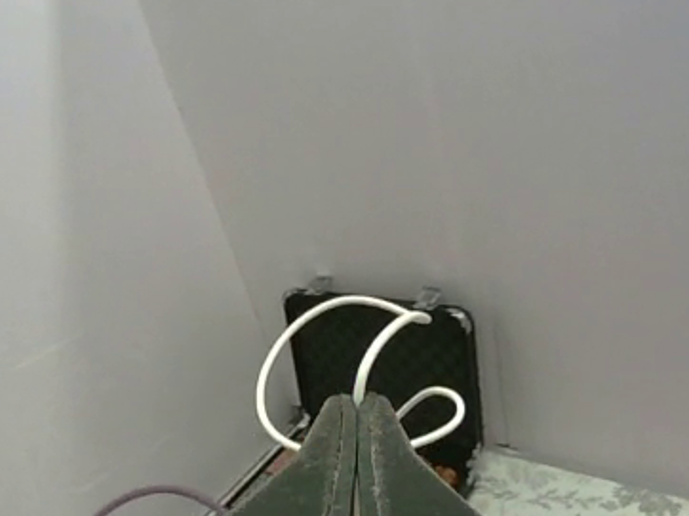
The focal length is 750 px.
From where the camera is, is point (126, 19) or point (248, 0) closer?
point (248, 0)

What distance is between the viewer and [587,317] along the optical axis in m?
0.841

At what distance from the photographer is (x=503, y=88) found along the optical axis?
77.4 cm

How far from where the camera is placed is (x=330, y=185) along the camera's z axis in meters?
0.973

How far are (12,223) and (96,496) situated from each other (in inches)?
14.45

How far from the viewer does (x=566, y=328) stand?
86.5cm

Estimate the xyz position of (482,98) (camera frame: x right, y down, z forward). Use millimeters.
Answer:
(145, -166, 793)

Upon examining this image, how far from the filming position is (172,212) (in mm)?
1044

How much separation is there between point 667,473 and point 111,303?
0.726 metres

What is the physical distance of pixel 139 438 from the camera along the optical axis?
3.339ft

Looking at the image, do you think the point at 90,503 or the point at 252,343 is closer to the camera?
the point at 90,503

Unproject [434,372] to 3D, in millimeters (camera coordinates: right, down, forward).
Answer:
(117, 149, 960)

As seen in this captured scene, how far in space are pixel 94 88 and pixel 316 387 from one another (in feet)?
1.669

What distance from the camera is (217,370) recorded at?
112.4cm

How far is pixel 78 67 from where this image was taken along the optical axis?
0.924m

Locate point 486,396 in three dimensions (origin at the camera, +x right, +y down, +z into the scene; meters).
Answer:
(0.190, 0.187, 0.987)

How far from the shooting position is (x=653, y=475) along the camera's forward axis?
34.68 inches

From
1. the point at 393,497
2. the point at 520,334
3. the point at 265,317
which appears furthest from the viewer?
the point at 265,317

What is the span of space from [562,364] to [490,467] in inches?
7.60

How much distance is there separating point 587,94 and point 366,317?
16.37 inches

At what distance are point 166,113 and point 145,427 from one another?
42.9 cm

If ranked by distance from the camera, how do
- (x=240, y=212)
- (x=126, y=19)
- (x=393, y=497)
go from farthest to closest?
1. (x=240, y=212)
2. (x=126, y=19)
3. (x=393, y=497)

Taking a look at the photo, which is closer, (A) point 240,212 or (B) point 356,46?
(B) point 356,46
